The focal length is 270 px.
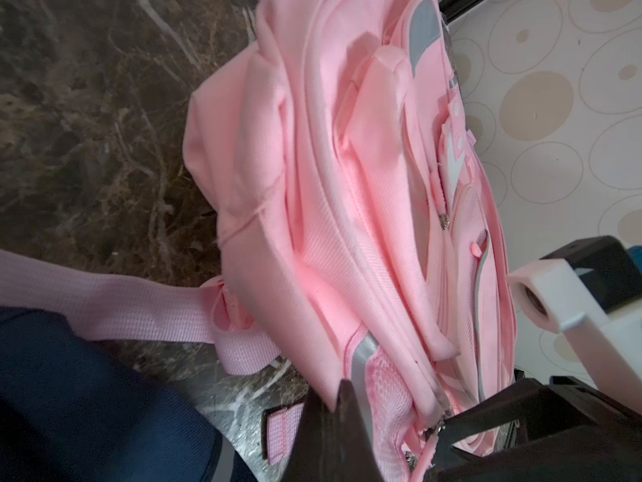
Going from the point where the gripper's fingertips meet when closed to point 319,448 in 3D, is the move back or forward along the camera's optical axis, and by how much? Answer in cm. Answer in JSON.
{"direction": "back", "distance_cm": 3.2}

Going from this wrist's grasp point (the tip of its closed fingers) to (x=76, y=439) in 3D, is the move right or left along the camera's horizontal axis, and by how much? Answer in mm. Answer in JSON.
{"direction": "left", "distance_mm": 77}

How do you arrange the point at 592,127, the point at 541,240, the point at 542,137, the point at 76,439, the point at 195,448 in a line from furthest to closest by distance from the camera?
1. the point at 541,240
2. the point at 542,137
3. the point at 592,127
4. the point at 195,448
5. the point at 76,439

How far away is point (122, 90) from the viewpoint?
132 millimetres

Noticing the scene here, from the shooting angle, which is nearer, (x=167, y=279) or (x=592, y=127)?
(x=167, y=279)

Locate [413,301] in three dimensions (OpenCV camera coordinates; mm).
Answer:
(50, 31, 144)

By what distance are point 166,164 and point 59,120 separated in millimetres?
40

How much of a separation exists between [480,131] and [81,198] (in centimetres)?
61.6

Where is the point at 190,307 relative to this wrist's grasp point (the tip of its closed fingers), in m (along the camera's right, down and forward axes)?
(-0.066, -0.020, 0.037)

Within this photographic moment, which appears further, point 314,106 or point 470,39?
point 470,39

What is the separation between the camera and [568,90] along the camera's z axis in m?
0.43

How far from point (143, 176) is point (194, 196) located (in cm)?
2.4

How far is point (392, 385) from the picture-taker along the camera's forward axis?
126 millimetres

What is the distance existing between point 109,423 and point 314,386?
69 millimetres

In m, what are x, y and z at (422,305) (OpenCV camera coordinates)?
(0.057, 0.034, 0.148)

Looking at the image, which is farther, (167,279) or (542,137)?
(542,137)

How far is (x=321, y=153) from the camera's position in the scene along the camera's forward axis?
0.09 meters

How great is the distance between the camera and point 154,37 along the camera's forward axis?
0.471 feet

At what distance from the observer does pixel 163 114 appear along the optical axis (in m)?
0.14

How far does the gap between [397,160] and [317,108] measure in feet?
0.17

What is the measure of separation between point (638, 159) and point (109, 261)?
0.66 metres

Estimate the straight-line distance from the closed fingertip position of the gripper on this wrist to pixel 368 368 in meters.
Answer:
0.03

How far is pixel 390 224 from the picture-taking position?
0.423ft

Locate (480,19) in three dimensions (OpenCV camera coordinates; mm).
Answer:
(292, -379, 479)

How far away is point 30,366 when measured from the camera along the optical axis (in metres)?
0.08

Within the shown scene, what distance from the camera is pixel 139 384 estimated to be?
0.10 metres

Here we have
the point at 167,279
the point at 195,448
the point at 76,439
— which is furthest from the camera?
the point at 167,279
